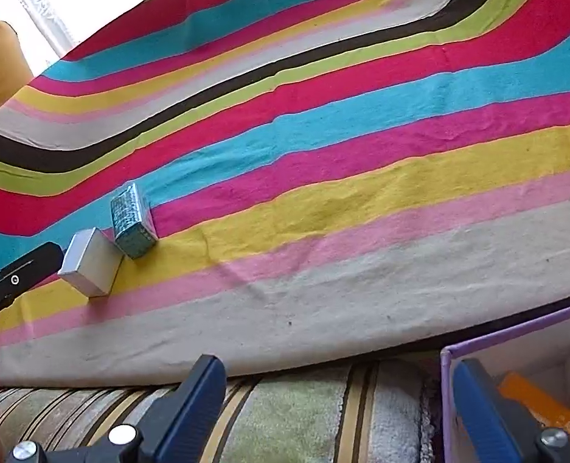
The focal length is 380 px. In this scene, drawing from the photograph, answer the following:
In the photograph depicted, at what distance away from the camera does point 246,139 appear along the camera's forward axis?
337 mm

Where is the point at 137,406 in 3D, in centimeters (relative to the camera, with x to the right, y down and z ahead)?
(-9.7, 10.7, 20.6)

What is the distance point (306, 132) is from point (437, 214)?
0.142 m

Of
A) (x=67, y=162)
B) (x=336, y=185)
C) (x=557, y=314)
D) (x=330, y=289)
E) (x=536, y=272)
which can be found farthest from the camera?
(x=67, y=162)

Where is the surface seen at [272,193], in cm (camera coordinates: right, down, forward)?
(-1.0, -2.8, 27.3)

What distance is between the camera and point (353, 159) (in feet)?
0.862

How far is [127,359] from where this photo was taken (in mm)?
236

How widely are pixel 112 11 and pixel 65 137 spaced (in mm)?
300

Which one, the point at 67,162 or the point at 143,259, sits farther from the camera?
the point at 67,162

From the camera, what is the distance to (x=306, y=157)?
28.1 cm

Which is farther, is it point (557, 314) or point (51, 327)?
point (51, 327)

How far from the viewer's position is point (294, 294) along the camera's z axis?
0.212 meters

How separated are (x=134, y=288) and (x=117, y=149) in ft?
0.902

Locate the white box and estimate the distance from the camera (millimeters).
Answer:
(92, 262), 275 millimeters

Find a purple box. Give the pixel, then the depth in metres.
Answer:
(448,429), 0.129 metres

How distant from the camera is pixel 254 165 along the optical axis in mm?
303

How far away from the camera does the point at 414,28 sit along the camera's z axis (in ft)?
1.225

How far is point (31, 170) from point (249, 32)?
1.319 ft

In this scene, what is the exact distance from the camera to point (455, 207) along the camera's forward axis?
0.667 ft
